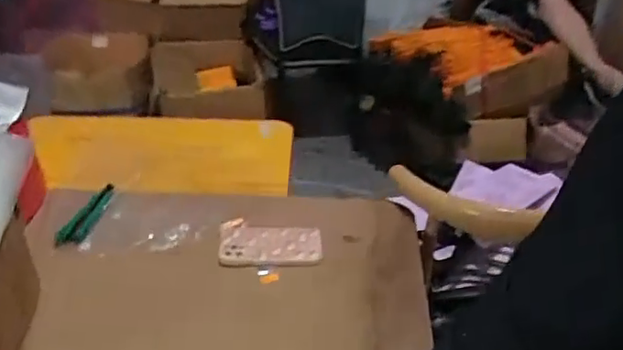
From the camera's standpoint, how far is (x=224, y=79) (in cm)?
216.0

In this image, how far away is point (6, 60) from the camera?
8.212 feet

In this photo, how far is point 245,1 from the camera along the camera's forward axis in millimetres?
2203

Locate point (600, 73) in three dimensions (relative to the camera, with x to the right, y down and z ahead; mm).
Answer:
(1000, -348, 2050)

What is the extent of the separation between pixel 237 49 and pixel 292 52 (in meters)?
0.21

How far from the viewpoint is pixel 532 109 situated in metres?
1.95

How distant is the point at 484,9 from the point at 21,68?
1890 mm

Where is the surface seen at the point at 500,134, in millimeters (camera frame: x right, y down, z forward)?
(580, -124, 1810)

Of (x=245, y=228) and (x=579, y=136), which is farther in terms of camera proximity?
(x=579, y=136)

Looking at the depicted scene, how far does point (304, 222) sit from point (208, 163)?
29.8 cm

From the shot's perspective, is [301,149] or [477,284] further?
[301,149]

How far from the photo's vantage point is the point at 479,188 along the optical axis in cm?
118.8

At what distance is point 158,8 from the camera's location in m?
2.17

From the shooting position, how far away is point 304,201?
98.7 centimetres

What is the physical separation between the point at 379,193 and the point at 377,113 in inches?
11.54

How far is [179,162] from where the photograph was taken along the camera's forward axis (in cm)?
114.7

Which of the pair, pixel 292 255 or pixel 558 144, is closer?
pixel 292 255

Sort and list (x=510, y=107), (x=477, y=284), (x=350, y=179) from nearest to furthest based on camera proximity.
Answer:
(x=477, y=284), (x=510, y=107), (x=350, y=179)

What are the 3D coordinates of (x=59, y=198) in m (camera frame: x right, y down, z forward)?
(-0.411, 0.039, 0.970)

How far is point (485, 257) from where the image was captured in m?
1.09

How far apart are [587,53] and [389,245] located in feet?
4.72

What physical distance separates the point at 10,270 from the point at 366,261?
51.6 centimetres

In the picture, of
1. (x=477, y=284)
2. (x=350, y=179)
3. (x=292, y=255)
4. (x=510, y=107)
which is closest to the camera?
(x=292, y=255)
